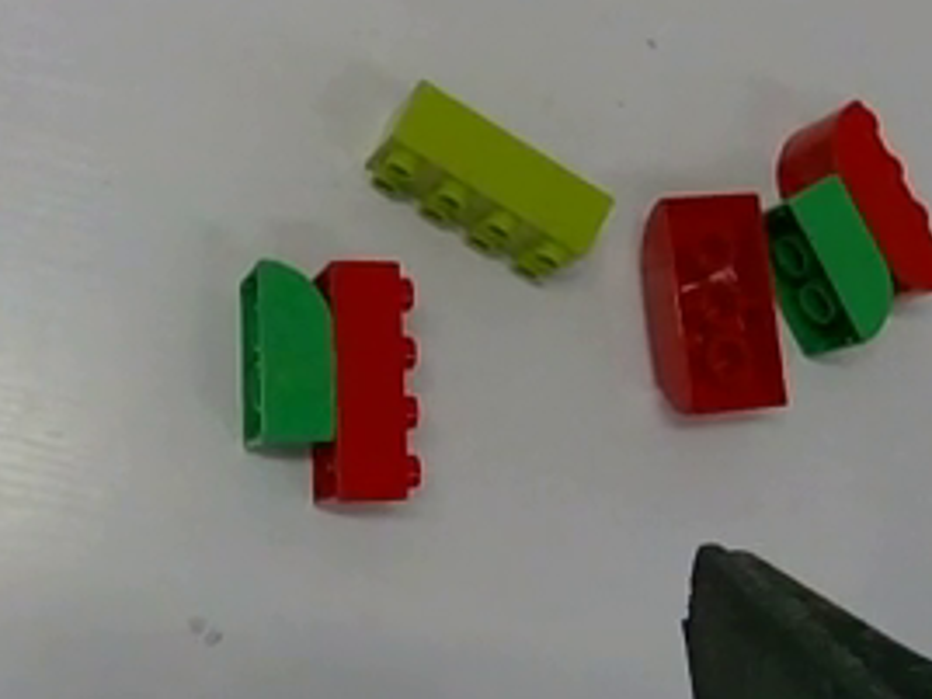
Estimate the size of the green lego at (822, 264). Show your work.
Physical size: about 4.6 cm
Opposite edges: (790, 200), (862, 343)
Size in pixels = sqrt((862 - 790)^2 + (343 - 200)^2) = 160 px
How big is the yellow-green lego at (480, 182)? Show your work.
Physical size: about 6.4 cm
Opposite edges: (389, 126), (588, 248)
Size in pixels = sqrt((588 - 389)^2 + (248 - 126)^2) = 233 px
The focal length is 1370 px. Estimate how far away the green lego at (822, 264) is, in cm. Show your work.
Depth = focal length * physical size / size in pixels = 1370 * 4.6 / 160 = 39.4 cm
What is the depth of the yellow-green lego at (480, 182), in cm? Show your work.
Depth = focal length * physical size / size in pixels = 1370 * 6.4 / 233 = 37.6 cm
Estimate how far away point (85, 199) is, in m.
0.374
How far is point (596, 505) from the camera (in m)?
0.401
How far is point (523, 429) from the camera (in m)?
0.398
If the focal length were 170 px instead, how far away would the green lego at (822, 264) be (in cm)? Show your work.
Depth = focal length * physical size / size in pixels = 170 * 4.6 / 160 = 4.9 cm
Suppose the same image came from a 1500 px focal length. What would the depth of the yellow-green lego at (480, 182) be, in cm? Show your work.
Depth = focal length * physical size / size in pixels = 1500 * 6.4 / 233 = 41.2 cm
